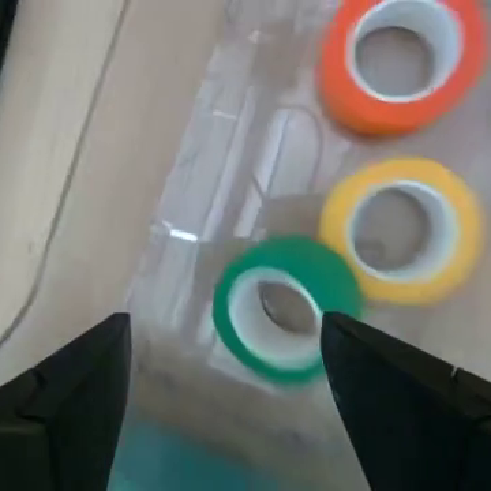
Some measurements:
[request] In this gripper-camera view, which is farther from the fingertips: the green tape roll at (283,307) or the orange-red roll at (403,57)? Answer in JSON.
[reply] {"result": "orange-red roll"}
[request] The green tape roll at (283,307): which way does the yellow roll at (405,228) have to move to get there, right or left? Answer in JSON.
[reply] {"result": "left"}
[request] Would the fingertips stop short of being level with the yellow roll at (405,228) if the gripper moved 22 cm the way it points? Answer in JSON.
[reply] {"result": false}
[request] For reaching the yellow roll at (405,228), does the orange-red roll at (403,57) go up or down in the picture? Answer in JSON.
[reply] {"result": "down"}
